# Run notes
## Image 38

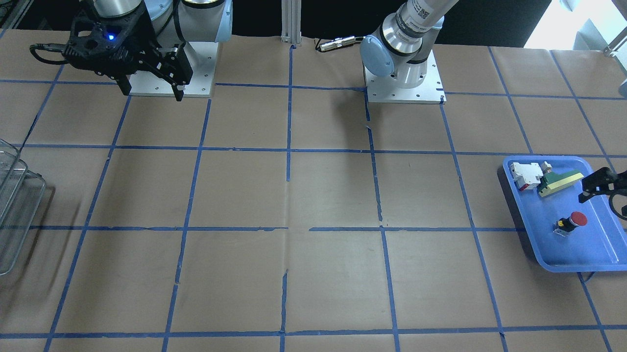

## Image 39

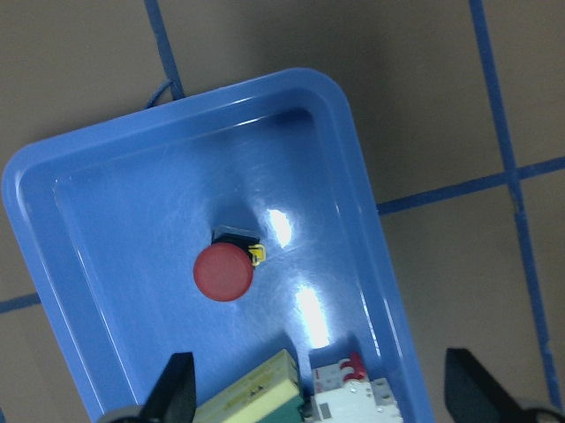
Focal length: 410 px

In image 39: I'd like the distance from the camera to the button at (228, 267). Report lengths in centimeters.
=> The range from the camera to the button at (228, 267) is 25.3 cm.
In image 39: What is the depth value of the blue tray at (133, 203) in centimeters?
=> In camera coordinates, the blue tray at (133, 203) has a depth of 32.1 cm.
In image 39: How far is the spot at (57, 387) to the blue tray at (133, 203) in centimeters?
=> A straight line from the spot at (57, 387) to the blue tray at (133, 203) would be 17.1 cm long.
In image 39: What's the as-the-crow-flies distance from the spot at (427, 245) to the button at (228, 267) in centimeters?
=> In the real scene, the spot at (427, 245) and the button at (228, 267) are separated by 17.2 cm, point to point.
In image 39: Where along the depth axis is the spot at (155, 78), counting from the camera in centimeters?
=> The spot at (155, 78) sits 30.9 cm from the camera.
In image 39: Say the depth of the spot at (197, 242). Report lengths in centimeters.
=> The depth at the spot at (197, 242) is 32.6 cm.
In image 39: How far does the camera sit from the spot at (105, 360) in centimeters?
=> Seen from the camera, the spot at (105, 360) lies at a depth of 32.6 cm.
